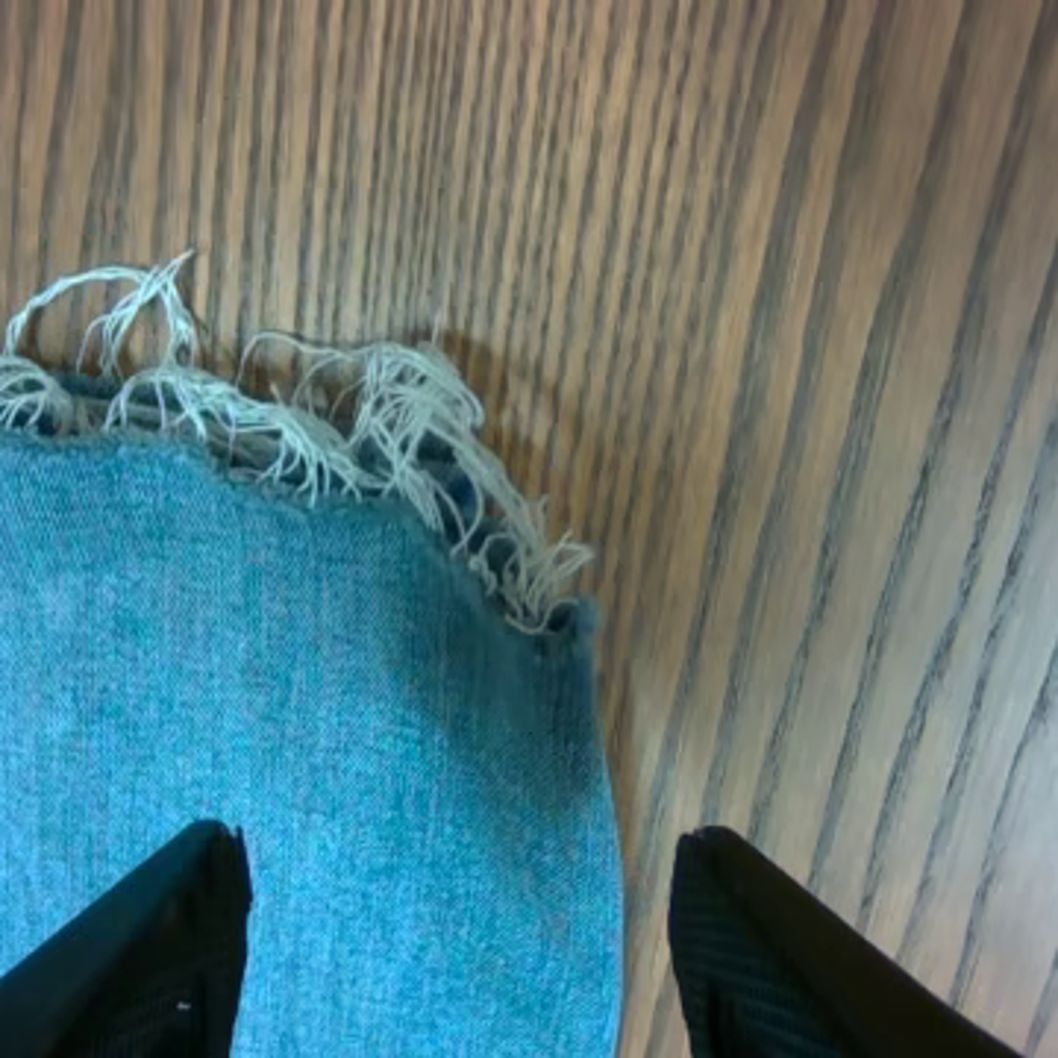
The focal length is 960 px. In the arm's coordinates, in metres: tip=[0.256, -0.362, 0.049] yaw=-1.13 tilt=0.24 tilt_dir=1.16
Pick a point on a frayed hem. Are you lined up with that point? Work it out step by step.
Frayed hem: at (368, 427)
Where the gripper would land: (511, 670)
Gap right in the image ≈ -0.022 m
Gap up in the image ≈ 0.036 m
Image right, in the arm's axes = (cos(yaw), sin(yaw)) = (cos(-1.13), sin(-1.13)) = (0.427, -0.904)
Image up, in the arm's axes = (-sin(yaw), cos(yaw)) = (0.904, 0.427)
Move = gap right × image right + gap up × image up = -0.022 × (0.427, -0.904) + 0.036 × (0.904, 0.427) = (0.023, 0.035) m
New position = tip + move = (0.256, -0.362) + (0.023, 0.035) = (0.279, -0.327) m
Length of the move = √(0.023² + 0.035²) = 0.042 m
Lined up (within 0.02 m)? 0.042 ≥ 0.02, so no
